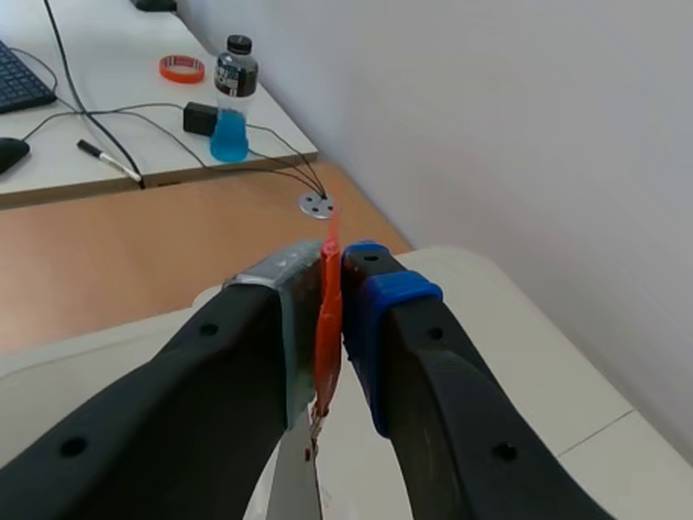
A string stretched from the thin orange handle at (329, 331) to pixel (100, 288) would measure seventy-nine centimetres.
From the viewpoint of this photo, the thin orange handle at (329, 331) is twelve centimetres away.
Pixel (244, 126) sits one hundred ten centimetres from the camera.
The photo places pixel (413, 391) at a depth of nine centimetres.
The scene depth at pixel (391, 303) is ten centimetres.
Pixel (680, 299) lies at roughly sixty-four centimetres from the camera.
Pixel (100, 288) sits eighty-four centimetres from the camera.
